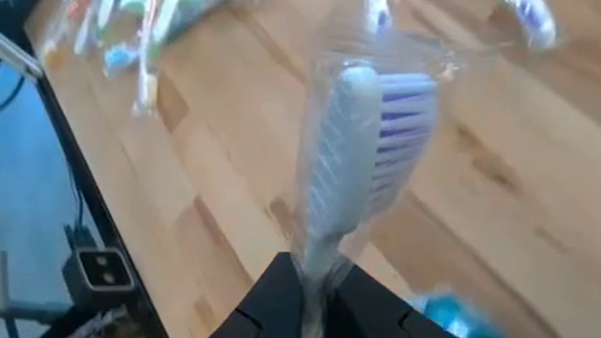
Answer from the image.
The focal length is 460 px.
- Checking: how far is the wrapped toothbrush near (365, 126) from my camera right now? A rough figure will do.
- 8 cm
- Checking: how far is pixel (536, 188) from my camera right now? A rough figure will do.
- 25 cm
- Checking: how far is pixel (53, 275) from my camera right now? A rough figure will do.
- 187 cm
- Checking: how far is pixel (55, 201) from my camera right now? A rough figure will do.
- 198 cm
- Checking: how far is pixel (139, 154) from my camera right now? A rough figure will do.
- 43 cm
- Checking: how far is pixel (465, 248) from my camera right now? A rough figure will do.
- 26 cm
